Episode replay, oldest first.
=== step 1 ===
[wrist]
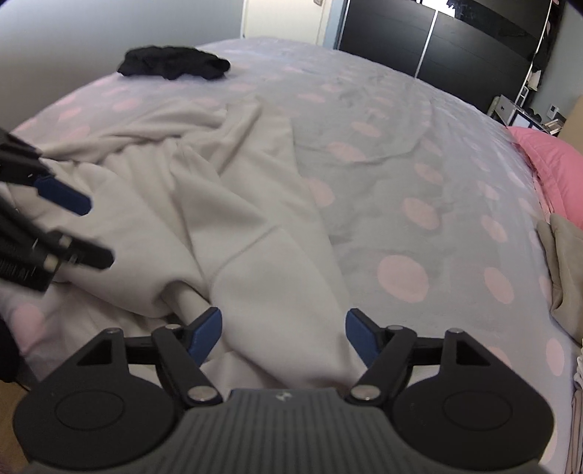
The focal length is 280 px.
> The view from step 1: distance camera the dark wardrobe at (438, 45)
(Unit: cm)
157.5 cm
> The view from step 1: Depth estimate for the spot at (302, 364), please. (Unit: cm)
14.1 cm
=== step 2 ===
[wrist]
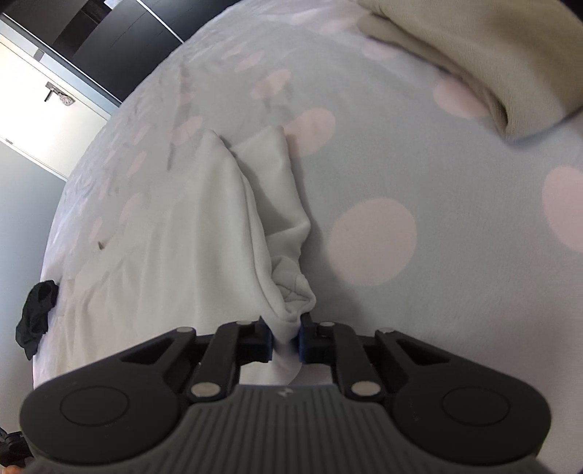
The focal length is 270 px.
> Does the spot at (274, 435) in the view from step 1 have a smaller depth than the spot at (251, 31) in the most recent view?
yes
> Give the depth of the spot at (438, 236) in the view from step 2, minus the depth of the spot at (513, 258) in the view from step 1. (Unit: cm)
-20.9 cm
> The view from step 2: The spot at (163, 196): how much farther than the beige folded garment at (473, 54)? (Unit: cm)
20.4 cm
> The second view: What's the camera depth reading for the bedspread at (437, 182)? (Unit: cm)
18.3 cm
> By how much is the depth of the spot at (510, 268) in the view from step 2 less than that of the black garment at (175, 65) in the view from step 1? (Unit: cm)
46.2 cm
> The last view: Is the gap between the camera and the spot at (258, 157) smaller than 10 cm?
no
